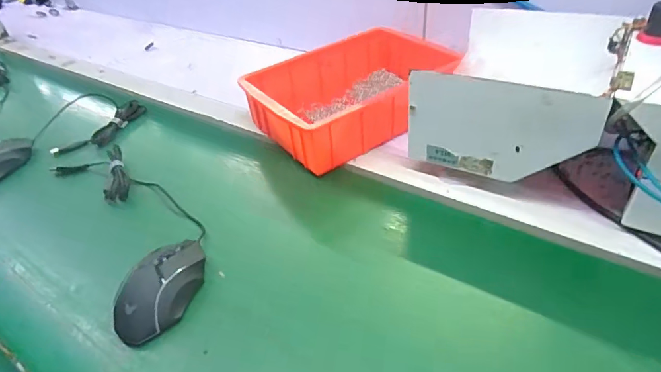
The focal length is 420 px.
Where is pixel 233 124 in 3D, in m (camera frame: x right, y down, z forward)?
(-0.168, -0.106, 0.728)

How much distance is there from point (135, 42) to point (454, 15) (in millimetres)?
785

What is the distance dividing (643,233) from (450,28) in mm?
440

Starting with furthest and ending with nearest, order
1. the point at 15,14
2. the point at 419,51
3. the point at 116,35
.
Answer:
the point at 15,14, the point at 116,35, the point at 419,51

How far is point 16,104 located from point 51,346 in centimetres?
73.0

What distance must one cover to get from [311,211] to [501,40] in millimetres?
361

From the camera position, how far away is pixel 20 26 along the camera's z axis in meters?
1.34

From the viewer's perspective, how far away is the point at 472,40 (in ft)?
2.06

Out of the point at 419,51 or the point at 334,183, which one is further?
the point at 419,51

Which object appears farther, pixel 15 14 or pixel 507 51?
pixel 15 14

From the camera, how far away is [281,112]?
0.56 metres

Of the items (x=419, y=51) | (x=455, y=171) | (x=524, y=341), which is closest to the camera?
(x=524, y=341)

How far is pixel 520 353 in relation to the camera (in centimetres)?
48.4

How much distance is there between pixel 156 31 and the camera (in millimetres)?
1094

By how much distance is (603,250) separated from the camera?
17.61 inches

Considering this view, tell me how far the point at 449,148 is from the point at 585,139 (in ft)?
0.48

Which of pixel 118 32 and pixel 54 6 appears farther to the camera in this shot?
pixel 54 6

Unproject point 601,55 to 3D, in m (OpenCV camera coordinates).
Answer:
(0.339, -0.163, 0.530)

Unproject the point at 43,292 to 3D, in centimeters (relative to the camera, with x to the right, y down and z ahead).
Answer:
(-33.1, 12.3, 49.0)

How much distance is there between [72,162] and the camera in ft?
2.25

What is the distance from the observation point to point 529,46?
58.5 cm

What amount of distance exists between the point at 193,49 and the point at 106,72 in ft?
0.66

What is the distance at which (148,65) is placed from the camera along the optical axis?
96.3cm
